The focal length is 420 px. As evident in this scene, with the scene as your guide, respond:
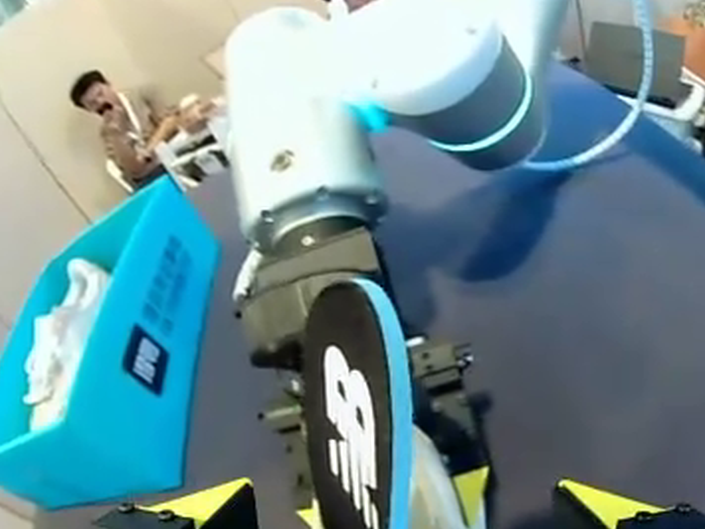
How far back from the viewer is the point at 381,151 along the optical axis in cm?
61.9

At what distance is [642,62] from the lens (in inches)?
38.56

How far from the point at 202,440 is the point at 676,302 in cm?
44.4

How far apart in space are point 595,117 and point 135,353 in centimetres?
62.6

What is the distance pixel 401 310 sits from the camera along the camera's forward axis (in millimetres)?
377

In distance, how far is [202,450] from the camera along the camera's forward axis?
1.160 feet

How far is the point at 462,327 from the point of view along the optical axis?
13.26 inches

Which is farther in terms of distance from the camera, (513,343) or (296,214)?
(513,343)

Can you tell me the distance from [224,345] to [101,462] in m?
0.19

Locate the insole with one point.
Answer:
[363, 498]

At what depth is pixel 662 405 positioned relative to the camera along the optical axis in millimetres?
218

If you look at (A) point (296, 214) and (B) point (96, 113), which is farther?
(B) point (96, 113)

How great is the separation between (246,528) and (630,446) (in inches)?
9.67

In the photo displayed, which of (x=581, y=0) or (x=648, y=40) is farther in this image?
(x=581, y=0)

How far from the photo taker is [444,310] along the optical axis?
35.8cm

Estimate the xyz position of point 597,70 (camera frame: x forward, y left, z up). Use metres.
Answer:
(1.126, -0.776, 0.689)

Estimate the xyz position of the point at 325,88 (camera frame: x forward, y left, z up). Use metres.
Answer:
(0.260, 0.020, 0.117)

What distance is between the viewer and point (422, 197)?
1.616 ft
